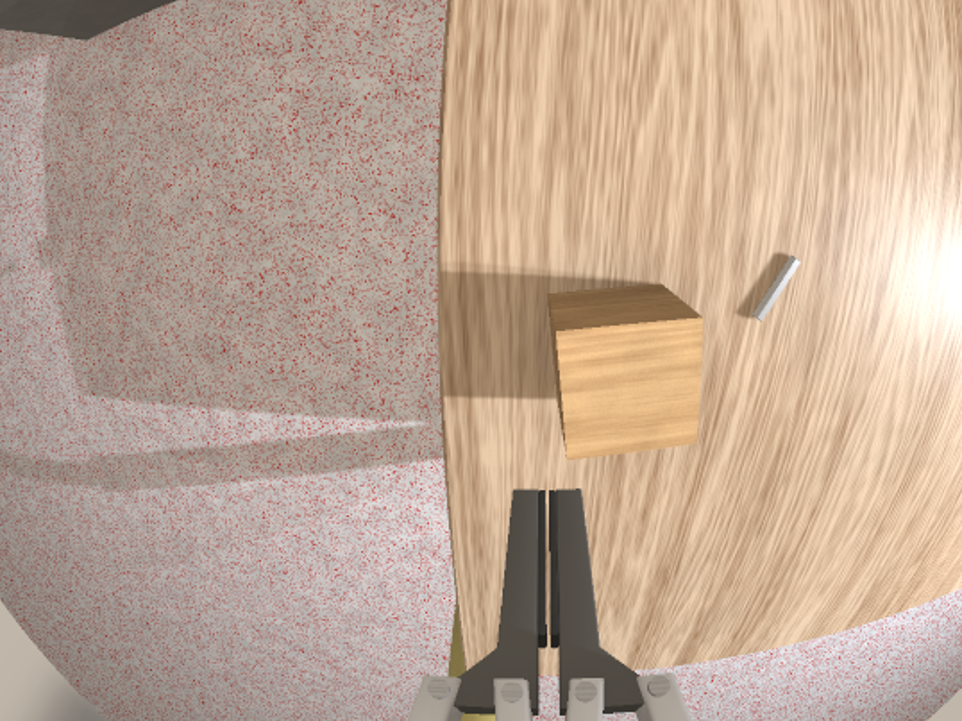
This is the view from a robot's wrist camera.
[request] How far sideways must you move the gripper to be aligned with the block seen at <624, 369>?
A) left 2.8 cm B) right 2.8 cm
[reply] B) right 2.8 cm
[request] How far sideways must you move the gripper to be aligned with the driver bit seen at <776, 288>?
A) right 11.2 cm B) left 11.2 cm
[reply] A) right 11.2 cm
[request] How far sideways must you move the gripper to be aligned with the spot at <490, 190>?
A) right 2.3 cm B) left 2.3 cm
[reply] B) left 2.3 cm
[request] How far sideways must you move the gripper to be aligned with the spot at <755, 86>?
A) left 9.6 cm B) right 9.6 cm
[reply] B) right 9.6 cm
[request] How far sideways must you move the gripper to be aligned with the spot at <614, 355>?
A) left 2.4 cm B) right 2.4 cm
[reply] B) right 2.4 cm
